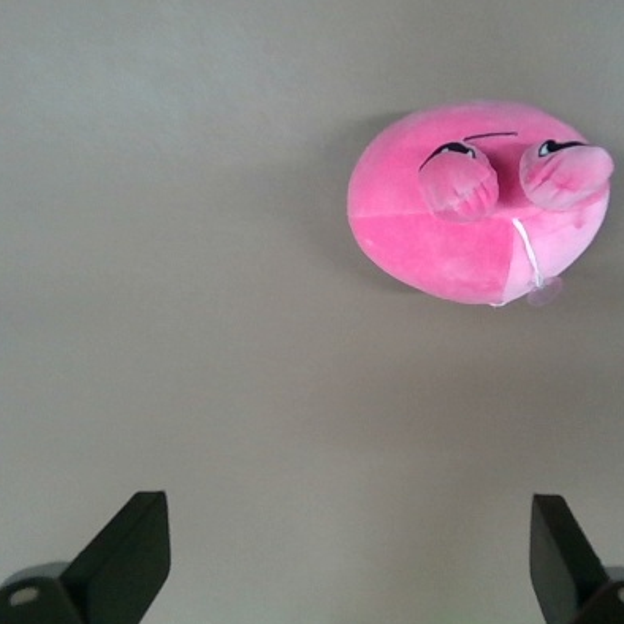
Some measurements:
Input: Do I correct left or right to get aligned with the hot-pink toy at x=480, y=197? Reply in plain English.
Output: Relative to the gripper, the hot-pink toy at x=480, y=197 is on the right.
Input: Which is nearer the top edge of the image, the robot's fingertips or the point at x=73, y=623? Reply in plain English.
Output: The robot's fingertips are nearer the top of the image than the point at x=73, y=623.
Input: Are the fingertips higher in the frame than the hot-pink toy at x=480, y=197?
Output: No.
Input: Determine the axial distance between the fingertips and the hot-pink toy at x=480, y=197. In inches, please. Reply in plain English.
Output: For the fingertips to be even with the hot-pink toy at x=480, y=197, the arm must advance 7.0 inches.
